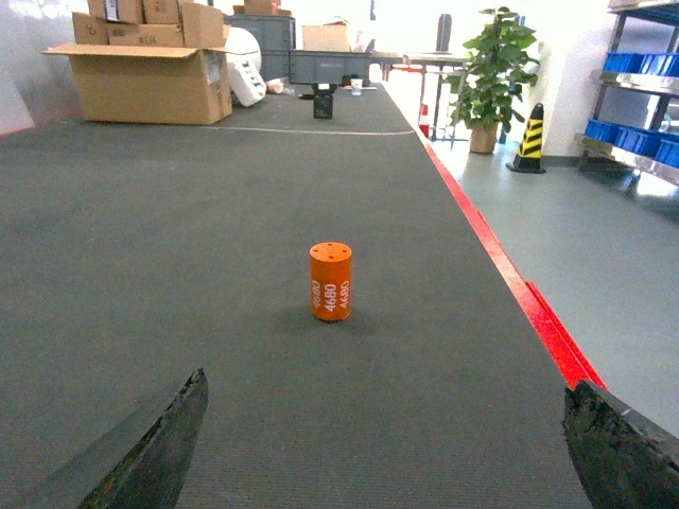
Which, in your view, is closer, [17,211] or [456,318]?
[456,318]

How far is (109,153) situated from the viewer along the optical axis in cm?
112.3

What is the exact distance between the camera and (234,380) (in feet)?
1.294

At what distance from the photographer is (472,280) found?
579 millimetres

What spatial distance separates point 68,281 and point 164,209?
0.269 metres

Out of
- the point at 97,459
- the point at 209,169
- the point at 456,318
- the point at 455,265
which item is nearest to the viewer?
the point at 97,459

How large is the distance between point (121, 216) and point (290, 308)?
0.429 m

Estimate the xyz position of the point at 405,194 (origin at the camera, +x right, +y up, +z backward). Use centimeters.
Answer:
(12.5, 14.5, -89.8)

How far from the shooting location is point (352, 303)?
20.21 inches

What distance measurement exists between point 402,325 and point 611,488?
1.312 feet

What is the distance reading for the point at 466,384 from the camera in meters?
0.398

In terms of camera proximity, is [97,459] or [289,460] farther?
[289,460]

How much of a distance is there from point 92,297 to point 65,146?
903 mm

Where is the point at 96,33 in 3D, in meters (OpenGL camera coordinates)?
(-0.834, 0.768, -1.408)

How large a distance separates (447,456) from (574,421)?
0.860 ft

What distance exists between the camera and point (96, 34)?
1.410 metres

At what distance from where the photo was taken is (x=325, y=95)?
5.413ft

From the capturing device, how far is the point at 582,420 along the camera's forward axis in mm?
91

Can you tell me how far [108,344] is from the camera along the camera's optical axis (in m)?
0.435

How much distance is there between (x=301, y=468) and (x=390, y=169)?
847mm

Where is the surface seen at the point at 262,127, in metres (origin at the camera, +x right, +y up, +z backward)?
(-0.297, 0.481, -1.505)

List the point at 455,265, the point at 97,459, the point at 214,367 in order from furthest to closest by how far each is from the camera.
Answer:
the point at 455,265, the point at 214,367, the point at 97,459

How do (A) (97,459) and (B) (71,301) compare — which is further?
(B) (71,301)
